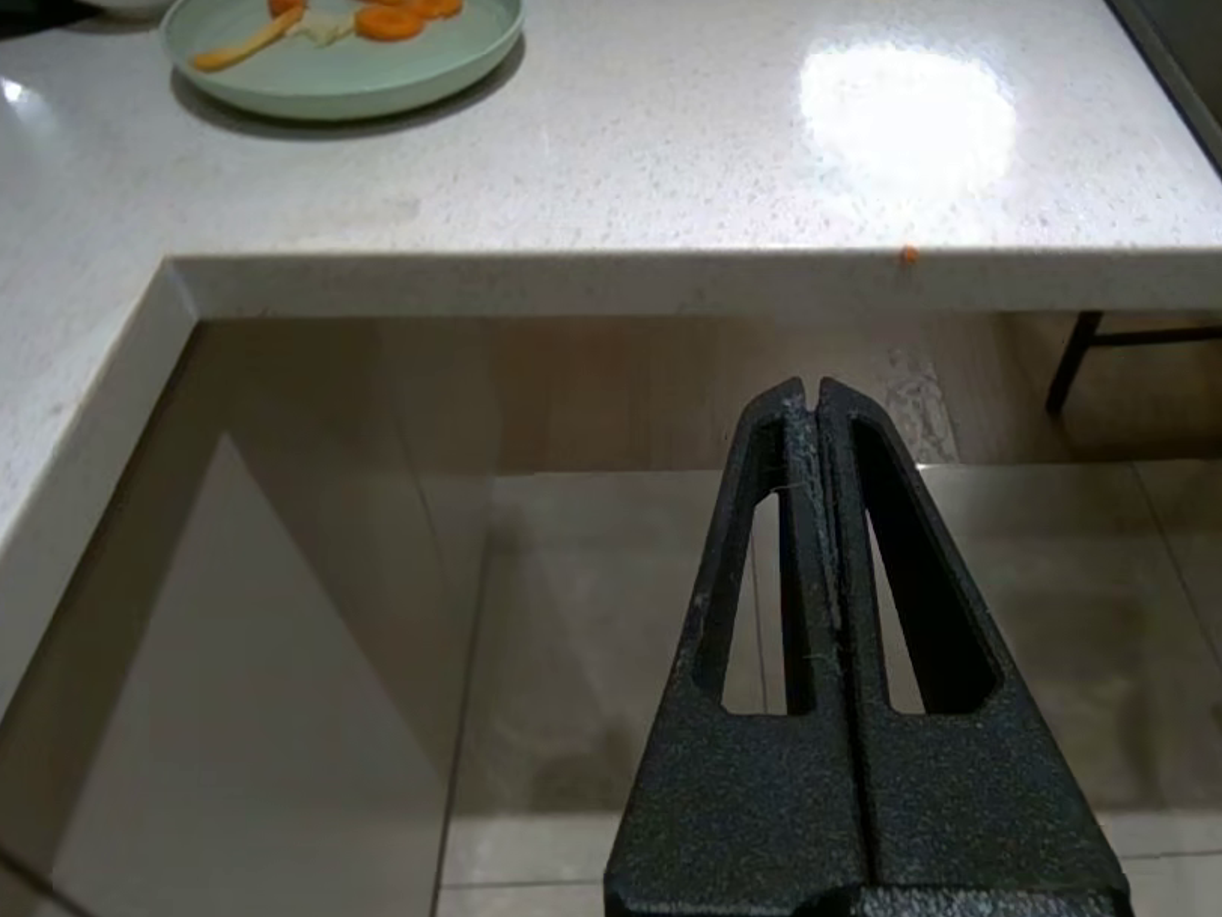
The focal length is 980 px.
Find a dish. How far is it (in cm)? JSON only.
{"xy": [355, 80], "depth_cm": 54.8}
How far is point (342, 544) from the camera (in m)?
0.742
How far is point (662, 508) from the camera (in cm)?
150.7
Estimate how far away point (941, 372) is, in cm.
174.6
